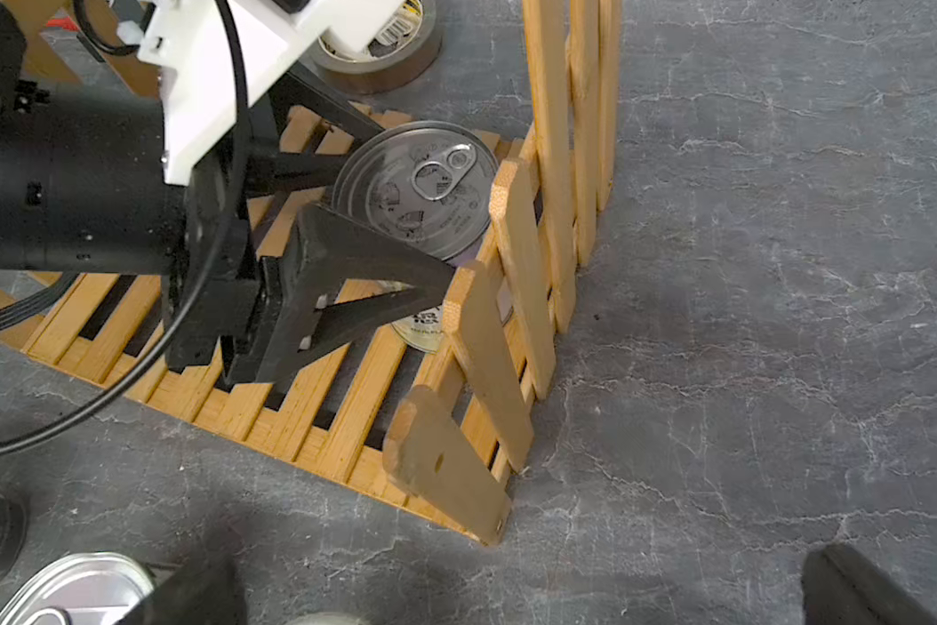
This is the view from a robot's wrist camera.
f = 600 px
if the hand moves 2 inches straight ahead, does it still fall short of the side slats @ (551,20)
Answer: Yes
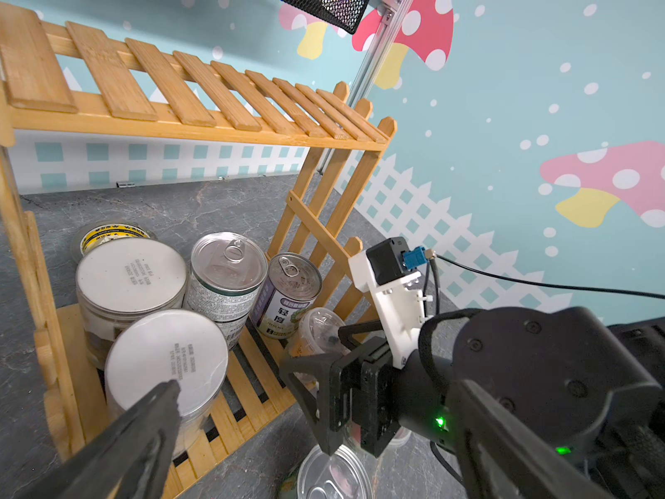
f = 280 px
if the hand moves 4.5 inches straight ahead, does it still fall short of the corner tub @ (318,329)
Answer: Yes
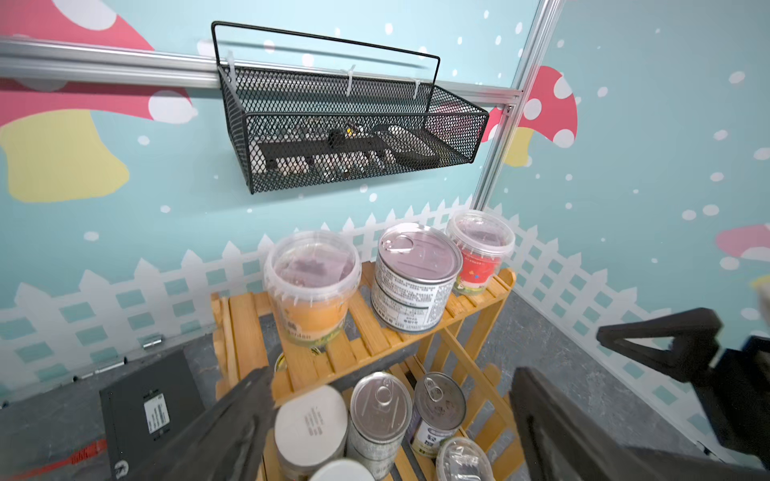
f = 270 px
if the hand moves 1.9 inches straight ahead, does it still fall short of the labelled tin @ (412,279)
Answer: Yes
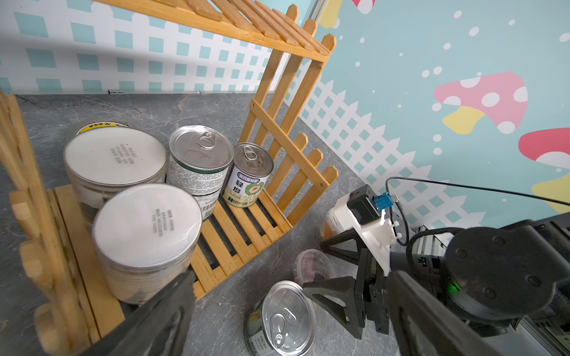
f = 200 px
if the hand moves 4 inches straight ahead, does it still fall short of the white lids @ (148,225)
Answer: No
